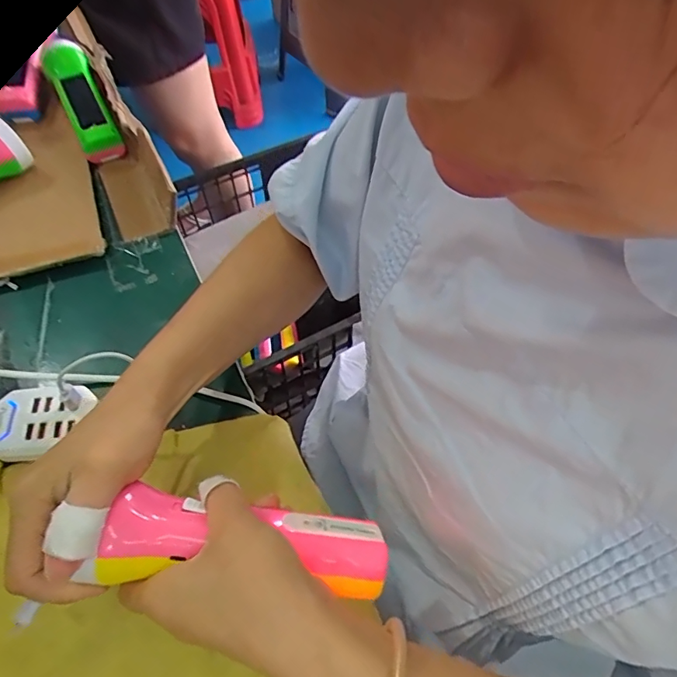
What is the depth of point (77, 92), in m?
0.536
